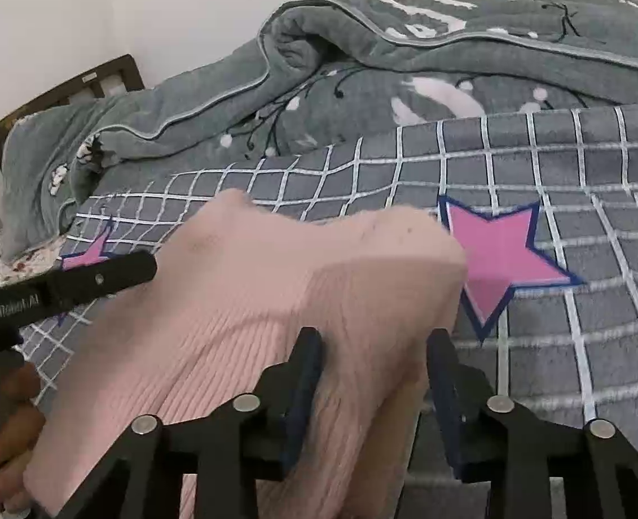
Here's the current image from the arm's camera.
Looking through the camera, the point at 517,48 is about 0.252 m away.
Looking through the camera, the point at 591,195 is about 0.213 m away.
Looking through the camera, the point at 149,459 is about 0.061 m away.
